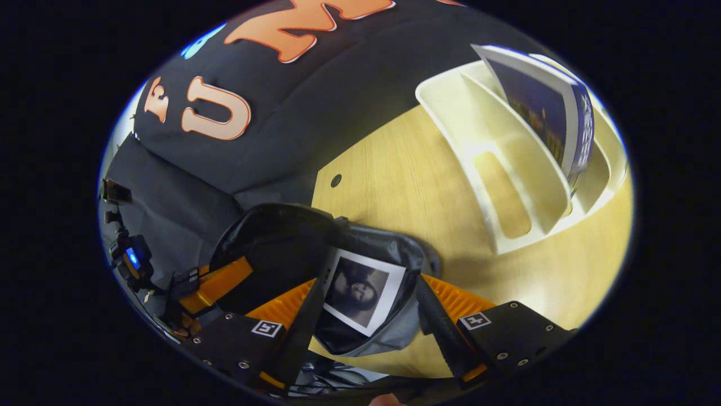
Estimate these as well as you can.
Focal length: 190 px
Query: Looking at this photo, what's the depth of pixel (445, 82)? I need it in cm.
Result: 18.1 centimeters
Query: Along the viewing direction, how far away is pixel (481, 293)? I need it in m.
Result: 0.192 meters
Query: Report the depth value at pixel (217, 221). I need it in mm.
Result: 687 millimeters
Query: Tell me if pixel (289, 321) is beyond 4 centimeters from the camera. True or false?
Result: true
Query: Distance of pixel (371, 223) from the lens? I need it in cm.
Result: 42.3 centimeters
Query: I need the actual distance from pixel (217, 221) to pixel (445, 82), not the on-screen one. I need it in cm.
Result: 102.6 centimeters
